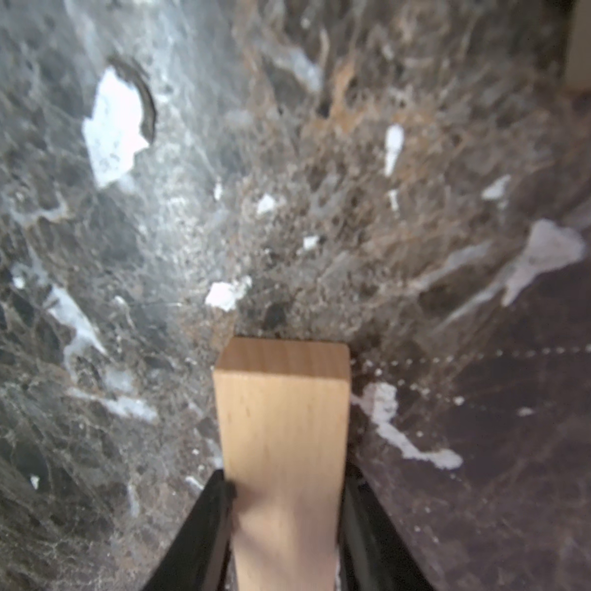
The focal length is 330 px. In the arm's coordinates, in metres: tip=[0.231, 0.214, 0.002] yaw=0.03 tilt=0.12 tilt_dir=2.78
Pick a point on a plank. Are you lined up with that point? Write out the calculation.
Plank: pixel (281, 382)
Spot straight below the gripper: (285, 485)
Offset right in the image ≈ 0.000 m
Offset up in the image ≈ 0.040 m
Image right, in the arm's axes = (cos(yaw), sin(yaw)) = (cos(0.03), sin(0.03)) = (1.000, 0.030)
Image up, in the arm's axes = (-sin(yaw), cos(yaw)) = (-0.030, 1.000)
Move = offset right * image right + offset up * image up = 0.000 * (1.000, 0.030) + 0.040 * (-0.030, 1.000) = (-0.001, 0.040) m
Goal = tip + move = (0.231, 0.214) + (-0.001, 0.040) = (0.230, 0.254) m
Length of the move = sqrt((-0.001)^2 + 0.040^2) = 0.040 m
Lined up (within 0.02 m)? 0.040 >= 0.02, so no
